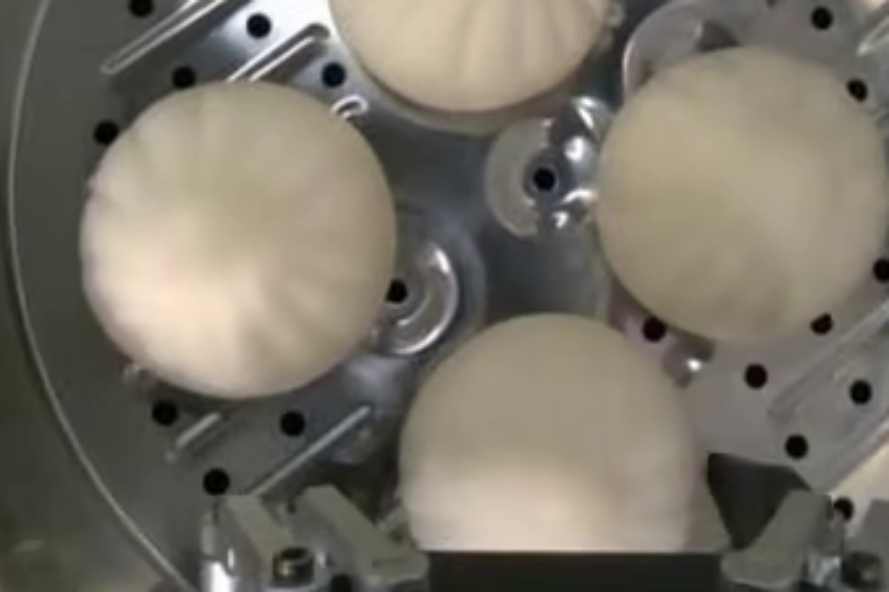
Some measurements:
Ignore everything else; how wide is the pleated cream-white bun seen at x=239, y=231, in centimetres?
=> 7.2
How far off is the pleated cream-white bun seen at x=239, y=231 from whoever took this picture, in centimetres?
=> 19.3
